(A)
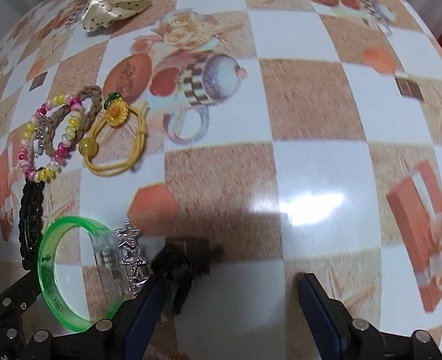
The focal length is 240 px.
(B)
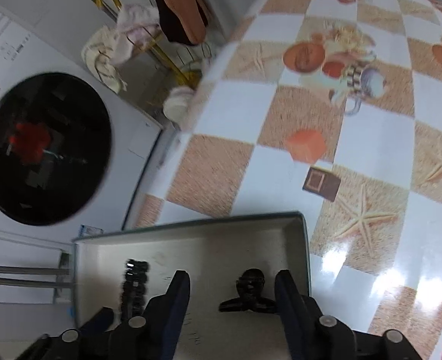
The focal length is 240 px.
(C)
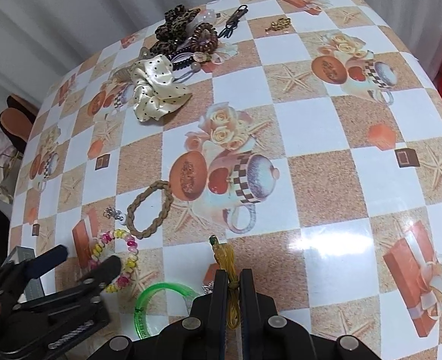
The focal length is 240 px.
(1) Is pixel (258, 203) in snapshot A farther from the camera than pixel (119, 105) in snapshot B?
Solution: no
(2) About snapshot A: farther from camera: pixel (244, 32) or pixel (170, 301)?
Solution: pixel (244, 32)
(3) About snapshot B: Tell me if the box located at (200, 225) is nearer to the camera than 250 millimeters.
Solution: yes
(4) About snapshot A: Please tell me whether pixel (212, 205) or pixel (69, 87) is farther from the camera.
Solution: pixel (69, 87)
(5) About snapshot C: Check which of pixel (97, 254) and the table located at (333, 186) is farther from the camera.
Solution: pixel (97, 254)
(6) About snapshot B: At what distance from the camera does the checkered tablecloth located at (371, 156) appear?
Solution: 148 millimeters
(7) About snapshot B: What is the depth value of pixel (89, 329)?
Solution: 137 millimeters
